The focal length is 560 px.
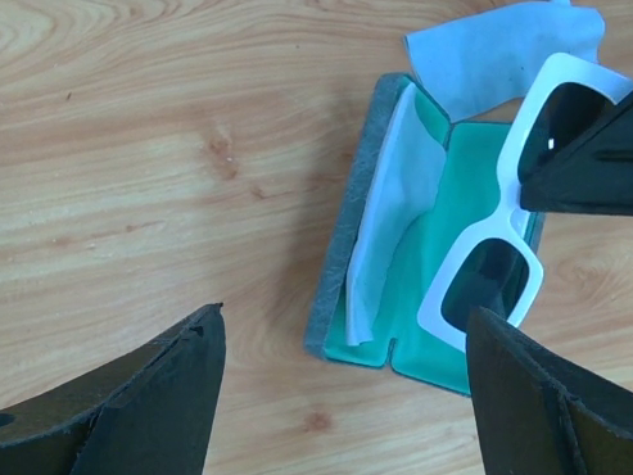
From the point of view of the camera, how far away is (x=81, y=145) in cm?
32.8

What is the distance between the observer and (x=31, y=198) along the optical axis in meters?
0.322

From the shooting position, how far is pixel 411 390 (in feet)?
1.116

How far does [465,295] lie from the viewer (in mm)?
263

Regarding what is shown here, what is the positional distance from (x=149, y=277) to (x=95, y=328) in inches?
1.59

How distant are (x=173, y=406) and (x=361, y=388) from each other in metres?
0.244

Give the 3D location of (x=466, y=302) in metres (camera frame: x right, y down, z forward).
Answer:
(0.072, 0.031, 0.263)

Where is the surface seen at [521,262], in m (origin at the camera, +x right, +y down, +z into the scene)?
(0.093, 0.011, 0.246)

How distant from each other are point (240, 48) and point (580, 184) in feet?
0.712

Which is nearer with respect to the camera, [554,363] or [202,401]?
[554,363]

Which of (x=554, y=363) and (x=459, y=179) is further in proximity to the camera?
(x=459, y=179)

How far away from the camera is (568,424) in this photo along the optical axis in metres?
0.079

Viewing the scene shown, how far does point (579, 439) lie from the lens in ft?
0.249

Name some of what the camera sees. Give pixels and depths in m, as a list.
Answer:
- case [380, 258]: 0.306 m
- light blue cloth [507, 46]: 0.351 m

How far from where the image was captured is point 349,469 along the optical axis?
33.1 centimetres

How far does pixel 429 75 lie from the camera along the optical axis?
0.356 m

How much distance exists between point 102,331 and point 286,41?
8.08 inches

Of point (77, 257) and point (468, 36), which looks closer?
point (77, 257)
